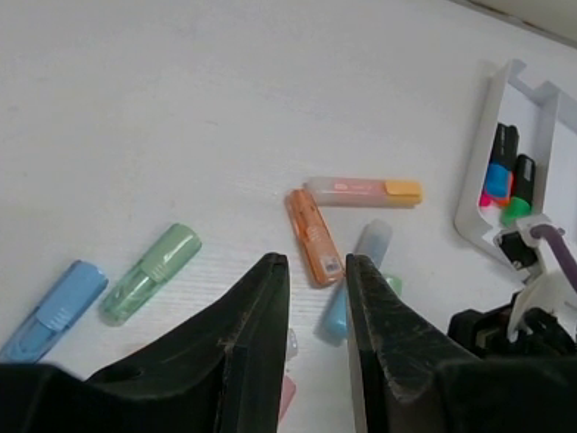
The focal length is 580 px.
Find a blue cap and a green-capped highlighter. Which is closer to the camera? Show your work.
Blue cap: at (84, 282), depth ≈ 37.5 cm
Green-capped highlighter: at (178, 245), depth ≈ 41.6 cm
Depths: 37.5 < 41.6
Closer: blue cap
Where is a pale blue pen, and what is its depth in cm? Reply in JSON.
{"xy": [374, 239], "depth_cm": 51.0}
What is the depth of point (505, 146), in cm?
62.4
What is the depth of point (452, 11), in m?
0.739
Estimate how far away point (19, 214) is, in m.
0.387
